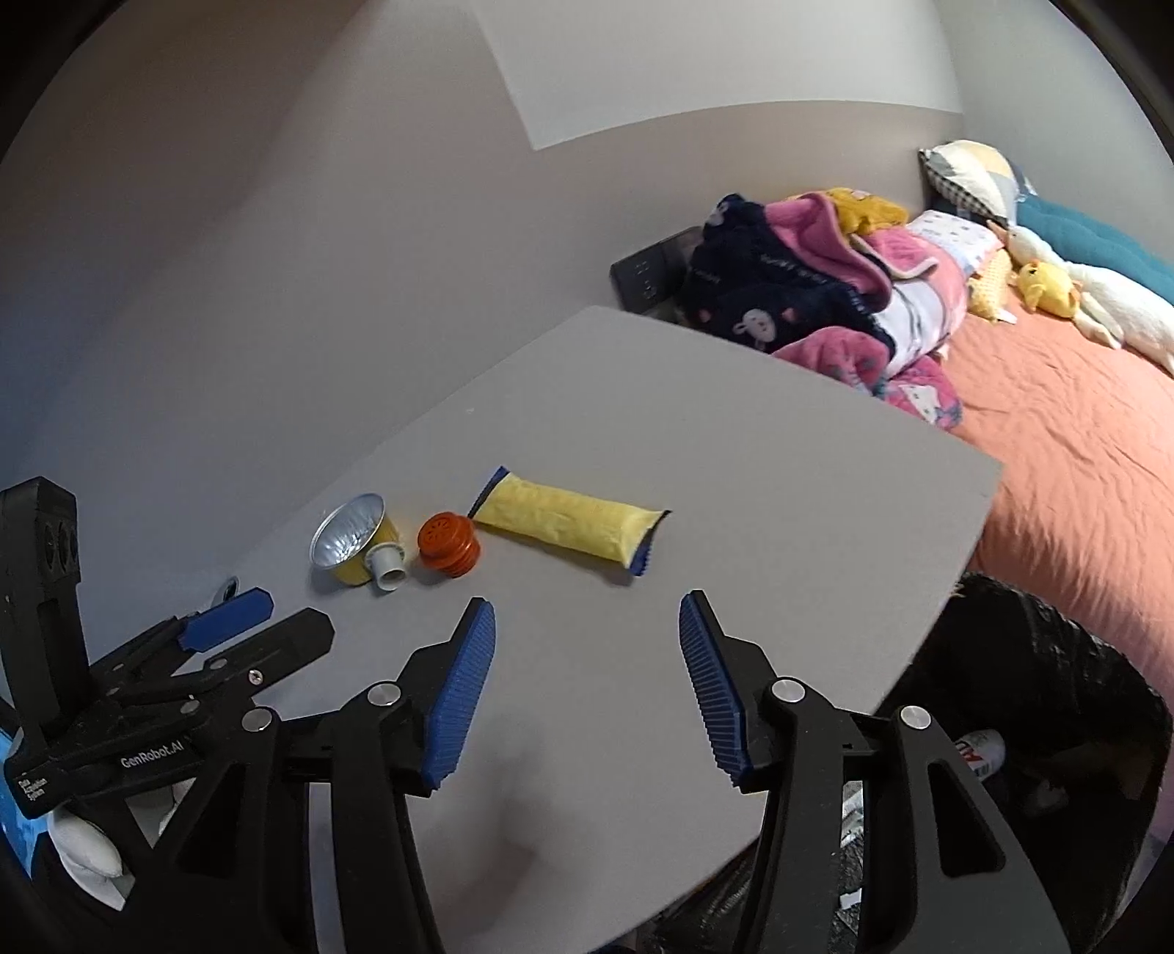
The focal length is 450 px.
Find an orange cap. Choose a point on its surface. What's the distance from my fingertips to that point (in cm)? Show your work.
Where the fingertips would meet: pixel (592, 617), depth ≈ 12.9 cm
Orange cap: pixel (446, 541), depth ≈ 28.5 cm
Forward = object depth - fingertip depth = 28.5 - 12.9 = 15.6 cm
Right of the fingertips ≈ -9.5 cm
Down from the fingertips ≈ -0.5 cm
Distance = √(forward² + right² + down²) = √(15.6² + (-9.5)² + (-0.5)²) = 18.3 cm
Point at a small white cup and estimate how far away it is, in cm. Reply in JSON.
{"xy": [385, 558], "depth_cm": 30.5}
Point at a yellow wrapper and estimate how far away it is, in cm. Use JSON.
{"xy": [564, 518], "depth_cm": 28.3}
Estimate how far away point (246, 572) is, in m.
0.405
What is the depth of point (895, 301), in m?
0.491
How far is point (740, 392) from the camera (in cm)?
34.1
